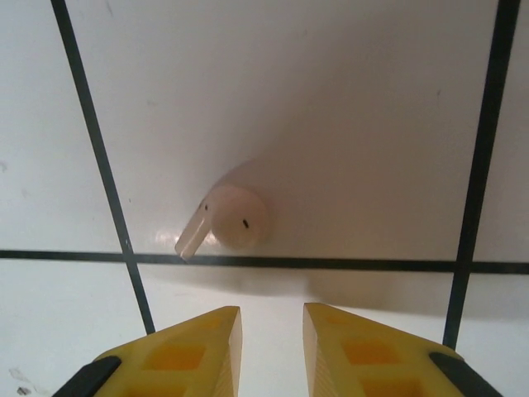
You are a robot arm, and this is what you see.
From the hand's current position, the small cream plastic earbud at x=232, y=212 is to the left.
Aligning the fingers with the small cream plastic earbud at x=232, y=212, as seen in the wrist camera, takes a vertical move of 0.032 m up.
The small cream plastic earbud at x=232, y=212 lies ahead of the gripper tips, along the gripper axis, by 0.007 m.
